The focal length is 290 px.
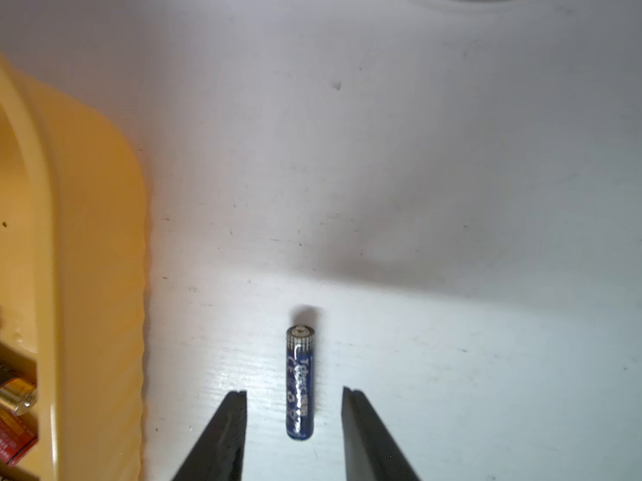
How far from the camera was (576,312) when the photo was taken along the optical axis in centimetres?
14.0

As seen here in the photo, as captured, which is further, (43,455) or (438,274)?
(438,274)

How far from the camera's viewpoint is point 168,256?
0.132m

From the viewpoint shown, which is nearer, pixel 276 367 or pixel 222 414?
pixel 222 414

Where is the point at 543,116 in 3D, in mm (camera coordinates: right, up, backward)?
(90, 47, -129)

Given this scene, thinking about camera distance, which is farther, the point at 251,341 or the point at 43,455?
the point at 251,341

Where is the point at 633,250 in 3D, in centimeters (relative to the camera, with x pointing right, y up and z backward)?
(12.9, -0.4, -13.7)

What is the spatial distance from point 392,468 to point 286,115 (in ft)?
0.389

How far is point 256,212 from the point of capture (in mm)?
131

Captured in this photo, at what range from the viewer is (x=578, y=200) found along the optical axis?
134 millimetres

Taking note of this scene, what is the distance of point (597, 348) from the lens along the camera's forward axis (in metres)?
0.143

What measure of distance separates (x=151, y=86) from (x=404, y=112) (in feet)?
0.365

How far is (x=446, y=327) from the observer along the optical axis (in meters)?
0.140

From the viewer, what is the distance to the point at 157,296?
0.444ft

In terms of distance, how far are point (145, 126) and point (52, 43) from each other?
0.179 feet

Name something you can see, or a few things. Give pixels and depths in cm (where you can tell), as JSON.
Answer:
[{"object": "storage box", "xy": [91, 251]}, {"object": "white table", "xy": [459, 207], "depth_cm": 13.3}, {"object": "blue battery", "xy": [299, 383], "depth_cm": 13.0}]

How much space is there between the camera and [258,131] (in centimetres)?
12.6

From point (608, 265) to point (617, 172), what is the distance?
36mm
